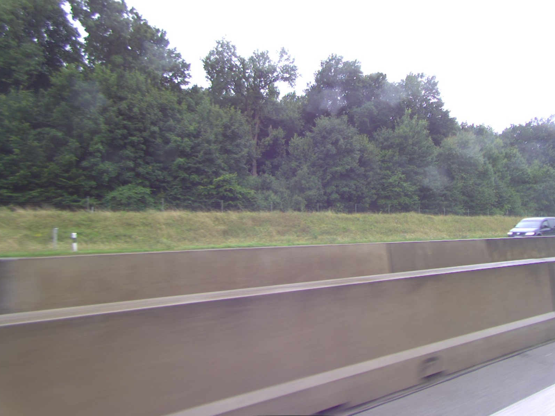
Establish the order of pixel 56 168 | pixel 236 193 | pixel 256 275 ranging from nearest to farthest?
1. pixel 256 275
2. pixel 56 168
3. pixel 236 193

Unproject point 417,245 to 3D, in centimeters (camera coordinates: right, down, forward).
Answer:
(303, 78, 724)

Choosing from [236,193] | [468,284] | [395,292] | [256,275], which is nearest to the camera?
[395,292]

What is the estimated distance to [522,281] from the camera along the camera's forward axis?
154 inches

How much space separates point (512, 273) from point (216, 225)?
24.4 m

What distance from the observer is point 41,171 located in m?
31.7

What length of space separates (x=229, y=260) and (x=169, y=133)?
33695 mm

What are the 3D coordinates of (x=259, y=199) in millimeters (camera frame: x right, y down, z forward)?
(-2111, -938, 40331)

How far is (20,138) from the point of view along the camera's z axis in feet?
101

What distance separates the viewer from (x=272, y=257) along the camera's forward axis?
5.68 m

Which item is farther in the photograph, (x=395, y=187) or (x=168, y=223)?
(x=395, y=187)

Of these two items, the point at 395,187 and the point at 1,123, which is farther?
the point at 395,187

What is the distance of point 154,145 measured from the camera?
3571cm

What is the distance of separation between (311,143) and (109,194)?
2749 cm

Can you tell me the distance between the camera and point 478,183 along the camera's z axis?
61.6 meters

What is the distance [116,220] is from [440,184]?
47.4 m

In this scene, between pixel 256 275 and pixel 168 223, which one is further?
pixel 168 223

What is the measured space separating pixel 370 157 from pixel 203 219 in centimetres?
2990

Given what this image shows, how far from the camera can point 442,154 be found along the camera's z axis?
58.5 metres

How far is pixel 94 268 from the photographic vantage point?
4.50 metres

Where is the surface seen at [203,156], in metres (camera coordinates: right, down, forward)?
(-8.06, -5.43, 37.80)

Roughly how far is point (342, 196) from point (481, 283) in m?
46.0

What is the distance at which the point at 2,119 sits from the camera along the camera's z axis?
32589mm
